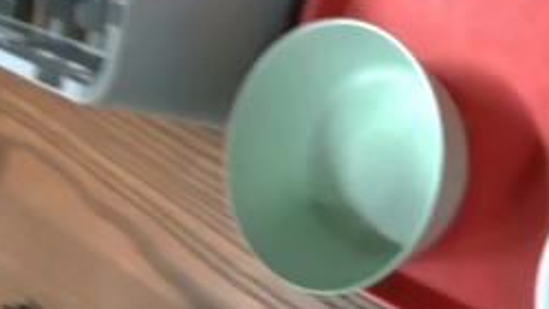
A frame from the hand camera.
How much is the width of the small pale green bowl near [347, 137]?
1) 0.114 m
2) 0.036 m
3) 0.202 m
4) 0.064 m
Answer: 1)
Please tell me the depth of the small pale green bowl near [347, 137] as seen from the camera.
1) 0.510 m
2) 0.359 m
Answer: 2)
